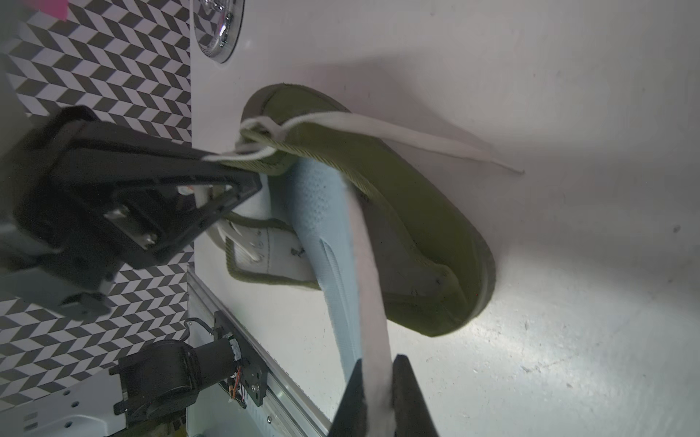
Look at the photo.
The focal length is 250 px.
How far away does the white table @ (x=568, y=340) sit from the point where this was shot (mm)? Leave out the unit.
132
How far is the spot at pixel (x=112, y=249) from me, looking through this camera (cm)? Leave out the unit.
13.5
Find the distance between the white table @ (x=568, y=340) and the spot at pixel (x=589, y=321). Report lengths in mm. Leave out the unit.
15
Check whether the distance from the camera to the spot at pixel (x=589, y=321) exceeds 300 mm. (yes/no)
No.
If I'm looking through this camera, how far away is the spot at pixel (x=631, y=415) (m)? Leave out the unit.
0.119
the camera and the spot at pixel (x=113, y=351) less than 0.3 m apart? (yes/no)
No.
